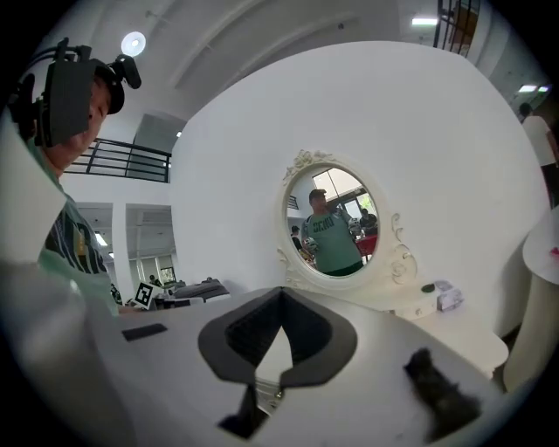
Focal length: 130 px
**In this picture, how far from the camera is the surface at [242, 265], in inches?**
36 inches.

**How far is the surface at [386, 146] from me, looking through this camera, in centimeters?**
The depth is 45 centimeters.

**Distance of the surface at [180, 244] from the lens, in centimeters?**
I'd estimate 163 centimeters.

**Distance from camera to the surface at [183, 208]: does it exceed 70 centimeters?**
Yep.

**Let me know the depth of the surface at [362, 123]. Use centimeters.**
The camera is 49 centimeters from the surface at [362, 123].

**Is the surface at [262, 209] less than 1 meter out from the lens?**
Yep.

